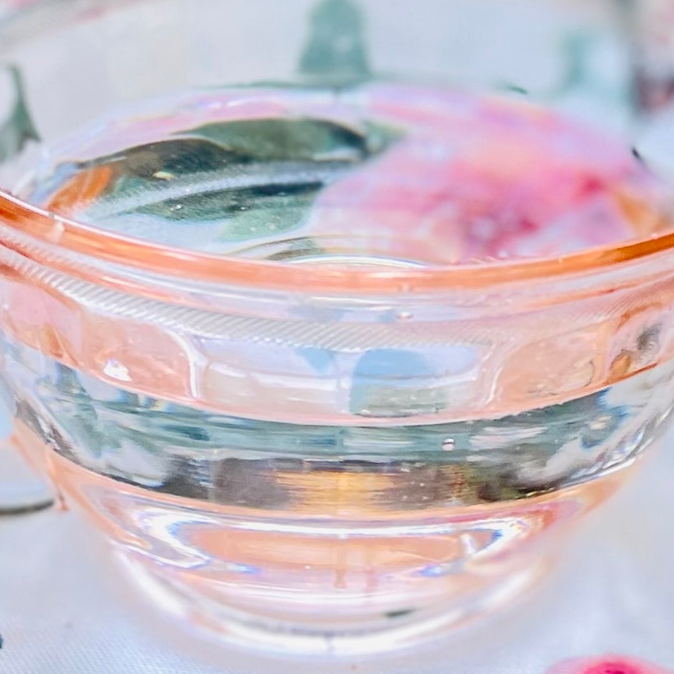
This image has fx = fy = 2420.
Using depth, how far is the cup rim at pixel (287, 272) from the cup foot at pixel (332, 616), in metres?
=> That's roughly 0.051m.
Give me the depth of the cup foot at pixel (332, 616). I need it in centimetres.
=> Estimated at 25.2cm.
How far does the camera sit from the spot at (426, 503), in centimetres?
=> Depth: 23.5cm.
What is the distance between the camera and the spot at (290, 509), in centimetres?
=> 23.5cm.
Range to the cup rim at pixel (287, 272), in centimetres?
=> It's about 21.8cm away.
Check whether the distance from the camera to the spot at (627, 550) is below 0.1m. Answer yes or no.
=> No
